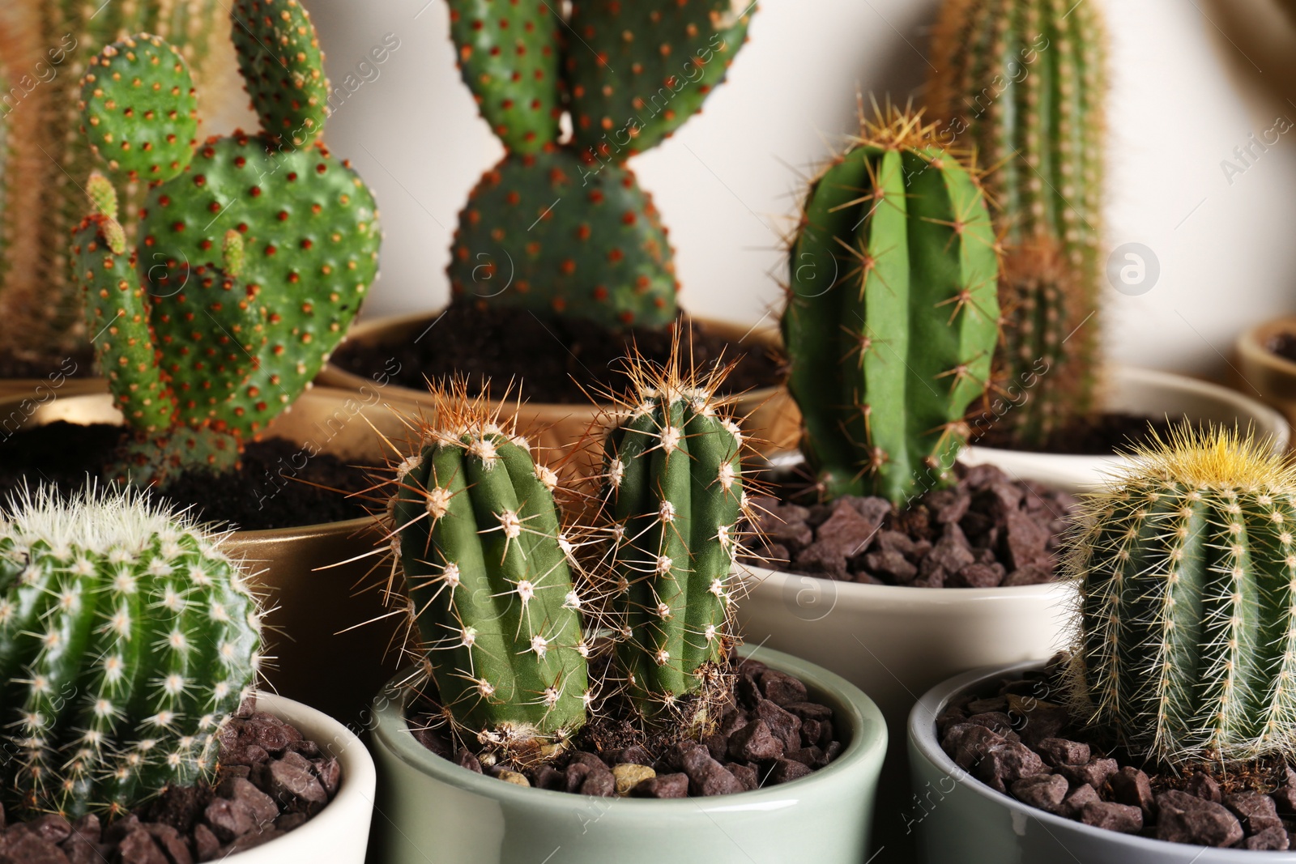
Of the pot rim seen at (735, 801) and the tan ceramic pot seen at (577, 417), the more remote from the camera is the tan ceramic pot.
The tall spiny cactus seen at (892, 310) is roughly 1.8 in across.
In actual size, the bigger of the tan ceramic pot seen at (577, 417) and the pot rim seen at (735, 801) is the tan ceramic pot.
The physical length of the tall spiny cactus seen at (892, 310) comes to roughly 3.3 in.
